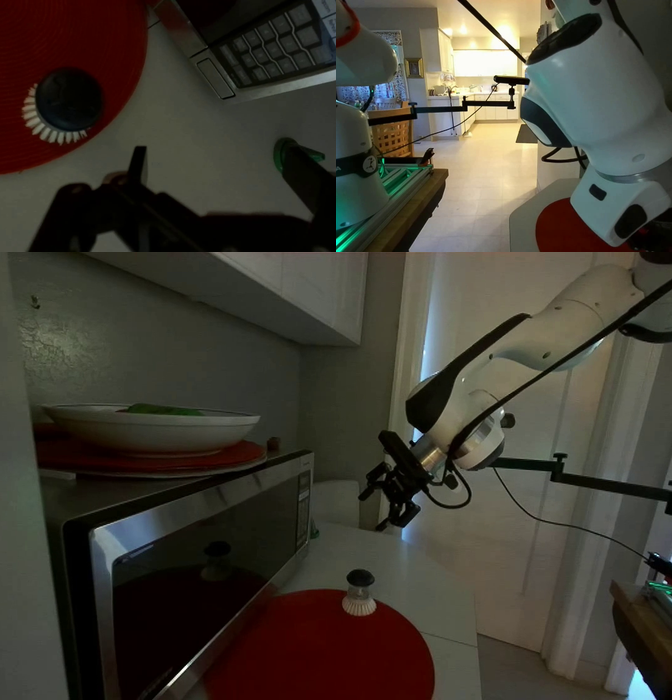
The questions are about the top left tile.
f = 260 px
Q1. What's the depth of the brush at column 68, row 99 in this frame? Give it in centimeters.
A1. 21.5cm

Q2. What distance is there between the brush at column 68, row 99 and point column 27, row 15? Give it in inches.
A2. 5.2in

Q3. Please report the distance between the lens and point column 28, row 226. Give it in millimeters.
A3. 258mm

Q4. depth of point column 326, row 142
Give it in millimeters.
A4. 546mm

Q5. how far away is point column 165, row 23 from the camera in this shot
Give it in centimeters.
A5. 33.7cm

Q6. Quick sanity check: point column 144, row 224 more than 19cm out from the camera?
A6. no

